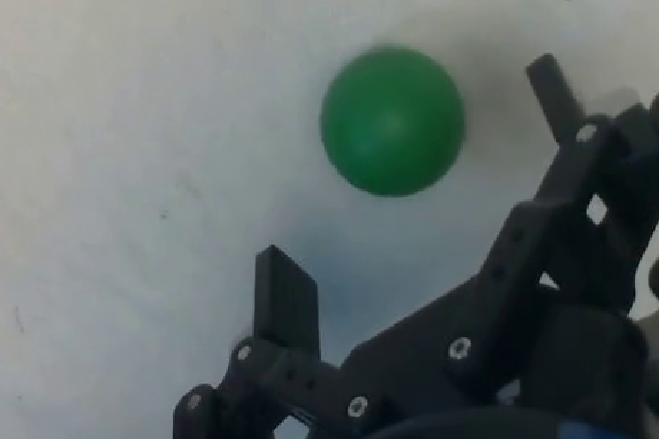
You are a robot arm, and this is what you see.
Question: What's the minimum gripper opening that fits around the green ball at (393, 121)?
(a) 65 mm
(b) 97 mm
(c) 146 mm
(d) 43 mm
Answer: d

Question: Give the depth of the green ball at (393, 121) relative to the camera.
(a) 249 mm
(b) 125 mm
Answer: a

